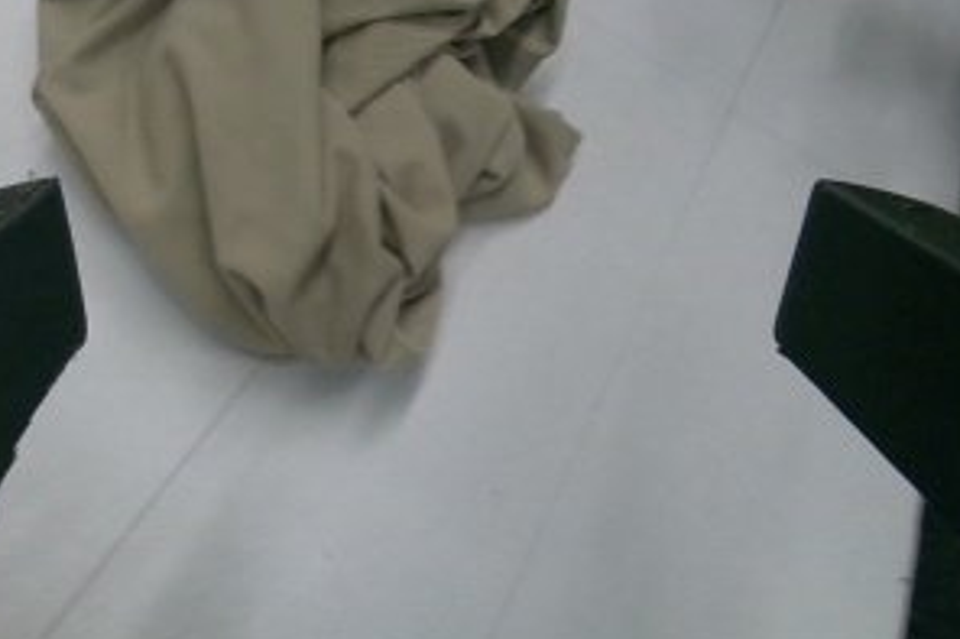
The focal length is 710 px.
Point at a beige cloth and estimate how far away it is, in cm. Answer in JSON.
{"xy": [293, 50], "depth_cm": 17.9}
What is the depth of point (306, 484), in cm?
19.0
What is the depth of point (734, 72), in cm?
31.6
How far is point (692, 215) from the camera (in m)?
0.270
